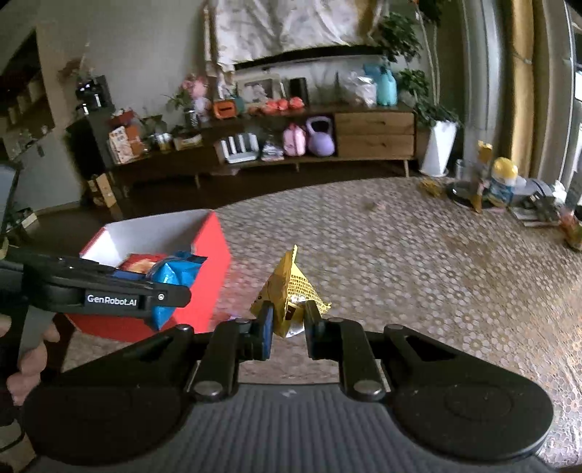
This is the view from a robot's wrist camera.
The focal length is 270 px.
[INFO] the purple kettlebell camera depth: 6 feet
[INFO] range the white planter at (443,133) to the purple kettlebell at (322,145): 3 feet
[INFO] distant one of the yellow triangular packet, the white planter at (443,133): the white planter
